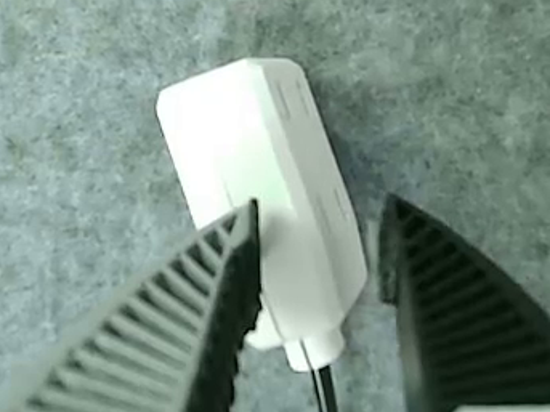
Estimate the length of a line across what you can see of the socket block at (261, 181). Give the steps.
Actual size ≈ 5.9 cm
Endpoints: (220, 68), (327, 364)
Size in the image = √((327 − 220)² + (364 − 68)²) = 315 px
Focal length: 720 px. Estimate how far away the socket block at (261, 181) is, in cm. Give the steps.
Distance from the camera = focal length × actual size / size in the image = 720 × 5.9 / 315 = 13.5 cm
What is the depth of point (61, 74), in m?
0.154
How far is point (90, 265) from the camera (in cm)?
15.3
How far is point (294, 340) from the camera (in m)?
0.135
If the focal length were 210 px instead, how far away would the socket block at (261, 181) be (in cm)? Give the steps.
Distance from the camera = focal length × actual size / size in the image = 210 × 5.9 / 315 = 3.9 cm
